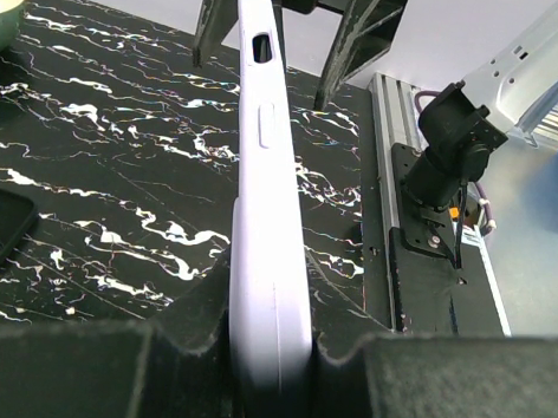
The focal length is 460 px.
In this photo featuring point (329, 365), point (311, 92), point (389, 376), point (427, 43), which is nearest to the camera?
point (389, 376)

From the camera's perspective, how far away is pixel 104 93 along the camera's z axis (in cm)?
56.1

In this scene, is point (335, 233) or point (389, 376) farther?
point (335, 233)

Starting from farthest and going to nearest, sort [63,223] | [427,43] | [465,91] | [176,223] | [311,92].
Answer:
[427,43] > [311,92] > [465,91] > [176,223] > [63,223]

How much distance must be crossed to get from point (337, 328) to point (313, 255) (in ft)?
1.346

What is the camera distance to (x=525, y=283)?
55.9cm

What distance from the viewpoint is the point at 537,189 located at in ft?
2.370

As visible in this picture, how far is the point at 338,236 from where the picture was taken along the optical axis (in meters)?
0.518

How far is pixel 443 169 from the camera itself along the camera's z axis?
1.768ft

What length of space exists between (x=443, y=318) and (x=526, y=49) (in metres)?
0.285

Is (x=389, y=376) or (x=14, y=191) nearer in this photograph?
(x=389, y=376)

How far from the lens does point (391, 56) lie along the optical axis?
80.7 cm

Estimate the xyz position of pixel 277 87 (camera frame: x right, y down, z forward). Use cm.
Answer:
(0.0, -3.1, 11.7)

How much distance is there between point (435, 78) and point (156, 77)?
19.74 inches

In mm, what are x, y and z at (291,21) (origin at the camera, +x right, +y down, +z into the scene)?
(21, -312, 757)

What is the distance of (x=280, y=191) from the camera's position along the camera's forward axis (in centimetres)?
9.1

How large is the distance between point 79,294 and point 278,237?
347mm

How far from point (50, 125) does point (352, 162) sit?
14.67 inches

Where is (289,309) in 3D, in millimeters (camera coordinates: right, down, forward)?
(2, 16, 74)

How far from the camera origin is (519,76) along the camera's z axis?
45.8 cm

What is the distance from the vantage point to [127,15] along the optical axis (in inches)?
27.61

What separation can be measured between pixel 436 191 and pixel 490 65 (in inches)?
6.16

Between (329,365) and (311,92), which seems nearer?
(329,365)
